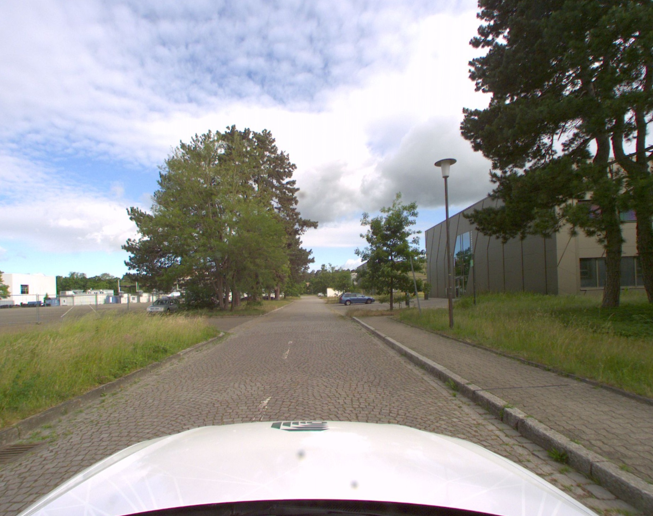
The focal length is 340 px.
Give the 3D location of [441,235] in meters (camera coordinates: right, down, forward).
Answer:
(14.96, -2.77, 47.62)

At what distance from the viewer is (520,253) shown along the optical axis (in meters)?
30.2

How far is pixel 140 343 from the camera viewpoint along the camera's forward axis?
8.10 metres

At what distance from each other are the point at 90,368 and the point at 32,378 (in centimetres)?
111

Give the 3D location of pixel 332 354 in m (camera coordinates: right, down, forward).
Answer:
(0.11, 2.36, 8.31)

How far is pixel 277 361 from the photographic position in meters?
7.45

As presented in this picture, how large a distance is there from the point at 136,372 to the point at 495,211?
48.9ft

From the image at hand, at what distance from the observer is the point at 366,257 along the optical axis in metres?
22.7

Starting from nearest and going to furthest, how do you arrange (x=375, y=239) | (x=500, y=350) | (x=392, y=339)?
(x=500, y=350) < (x=392, y=339) < (x=375, y=239)

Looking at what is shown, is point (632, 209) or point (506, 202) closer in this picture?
point (632, 209)

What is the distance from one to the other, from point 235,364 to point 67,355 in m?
3.15

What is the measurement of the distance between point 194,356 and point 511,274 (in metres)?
29.8

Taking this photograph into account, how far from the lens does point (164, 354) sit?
8.30m

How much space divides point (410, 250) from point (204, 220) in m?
15.4

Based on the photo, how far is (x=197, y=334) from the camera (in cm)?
1135

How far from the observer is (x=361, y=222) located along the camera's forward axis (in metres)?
23.9

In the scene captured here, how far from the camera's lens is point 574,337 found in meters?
8.14

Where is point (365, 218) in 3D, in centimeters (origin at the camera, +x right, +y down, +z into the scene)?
(247, -253, 2347)

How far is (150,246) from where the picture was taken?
1080 inches

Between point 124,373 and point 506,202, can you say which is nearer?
point 124,373

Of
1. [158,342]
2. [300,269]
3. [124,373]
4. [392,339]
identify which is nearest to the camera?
[124,373]

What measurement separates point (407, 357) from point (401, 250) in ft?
43.3

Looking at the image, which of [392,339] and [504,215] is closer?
[392,339]
